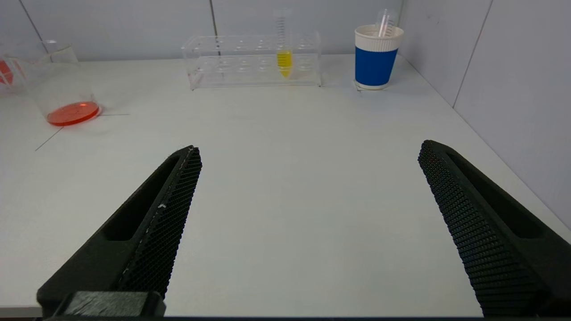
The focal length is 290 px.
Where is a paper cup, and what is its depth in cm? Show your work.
Position in the image: (375, 49)
Edge pixels: (355, 57), (395, 57)
Size in the image = 395 - 355 = 40 px
Physical size ~ 6.2 cm
Depth = focal length * physical size / size in the image = 290 * 6.2 / 40 = 45.0 cm
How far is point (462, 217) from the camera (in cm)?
9.1
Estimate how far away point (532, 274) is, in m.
0.065
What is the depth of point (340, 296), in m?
0.213
